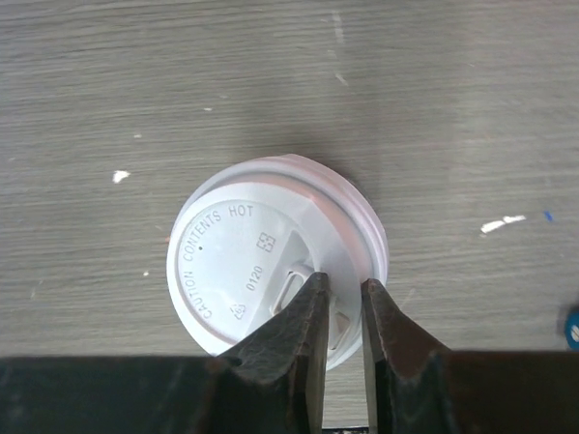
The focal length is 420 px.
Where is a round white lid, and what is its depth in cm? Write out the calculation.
Location: (277, 222)
Edge pixels: (169, 245), (386, 270)
Apparent size = sqrt((386 - 169)^2 + (270 - 245)^2) = 218 px
Actual size ≈ 8.4 cm
Depth = focal length * actual size / apparent size = 420 * 8.4 / 218 = 16.2 cm
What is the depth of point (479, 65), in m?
0.23
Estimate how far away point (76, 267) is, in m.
0.27
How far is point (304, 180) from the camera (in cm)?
15.4
